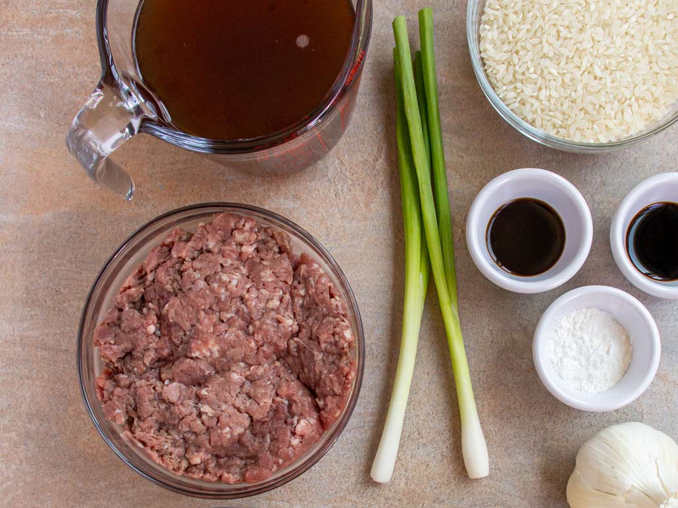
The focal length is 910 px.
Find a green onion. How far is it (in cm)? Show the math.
Location: (431, 224)
Opposite edges: (403, 18), (477, 476)
Span in the image = √((477 - 403)² + (476 - 18)²) = 464 px
Physical span ≈ 24.2 cm
Depth = focal length × physical span / span in the image = 910 × 24.2 / 464 = 47.5 cm
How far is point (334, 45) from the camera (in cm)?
41.3
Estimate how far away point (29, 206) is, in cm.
49.2
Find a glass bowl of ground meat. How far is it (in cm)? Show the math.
Location: (219, 350)
Opposite edges: (210, 497), (231, 206)
Span in the image = √((231 - 210)² + (497 - 206)²) = 292 px
Physical span ≈ 13.8 cm
Depth = focal length × physical span / span in the image = 910 × 13.8 / 292 = 43.0 cm
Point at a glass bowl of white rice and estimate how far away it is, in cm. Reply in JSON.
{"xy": [597, 21], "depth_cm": 45.1}
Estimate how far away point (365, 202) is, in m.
0.493
